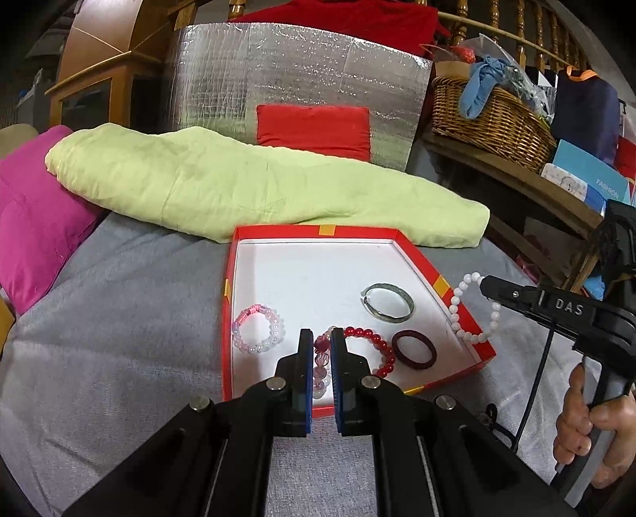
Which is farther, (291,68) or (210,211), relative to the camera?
(291,68)

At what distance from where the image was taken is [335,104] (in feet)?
2.474

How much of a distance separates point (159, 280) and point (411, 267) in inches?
14.02

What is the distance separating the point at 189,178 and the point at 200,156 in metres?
0.119

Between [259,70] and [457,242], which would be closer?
[457,242]

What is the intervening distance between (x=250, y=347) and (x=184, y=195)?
22.8 centimetres

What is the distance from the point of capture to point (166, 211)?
0.285m

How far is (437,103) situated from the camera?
623 millimetres

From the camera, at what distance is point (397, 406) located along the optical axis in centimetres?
6.5

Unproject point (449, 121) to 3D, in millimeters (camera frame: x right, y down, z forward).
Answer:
(426, -488, 591)

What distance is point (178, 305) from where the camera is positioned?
0.770 ft

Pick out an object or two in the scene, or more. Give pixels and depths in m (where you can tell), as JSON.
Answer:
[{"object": "red tray", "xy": [231, 318]}, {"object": "wicker basket", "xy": [489, 119], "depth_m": 0.471}, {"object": "pink-white bead bracelet", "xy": [258, 328]}, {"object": "silver bangle", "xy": [388, 302]}, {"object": "folded light green cloth", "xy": [239, 187], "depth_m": 0.328}, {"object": "red bead bracelet", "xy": [374, 350]}]

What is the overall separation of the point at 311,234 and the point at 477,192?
94.2 cm

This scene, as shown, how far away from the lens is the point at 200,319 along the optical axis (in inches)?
9.01

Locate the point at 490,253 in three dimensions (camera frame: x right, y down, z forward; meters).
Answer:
(0.424, -0.048, 0.490)

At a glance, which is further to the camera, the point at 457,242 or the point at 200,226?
the point at 457,242

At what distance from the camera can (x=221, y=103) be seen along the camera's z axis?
685mm

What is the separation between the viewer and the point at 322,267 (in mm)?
322
